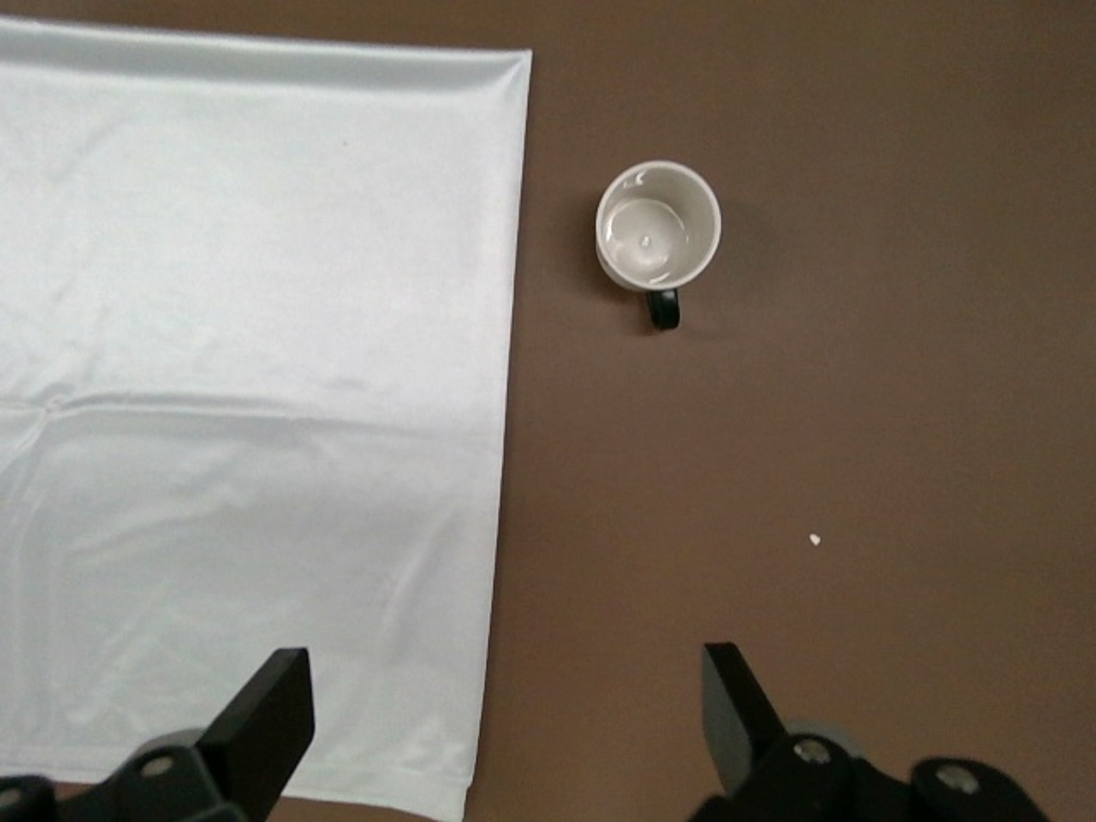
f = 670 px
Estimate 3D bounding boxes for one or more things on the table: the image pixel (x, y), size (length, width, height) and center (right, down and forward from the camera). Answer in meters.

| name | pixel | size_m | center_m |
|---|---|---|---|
| white mug | [658, 225] | [0.116, 0.100, 0.063] | [0.085, -0.142, 0.555] |

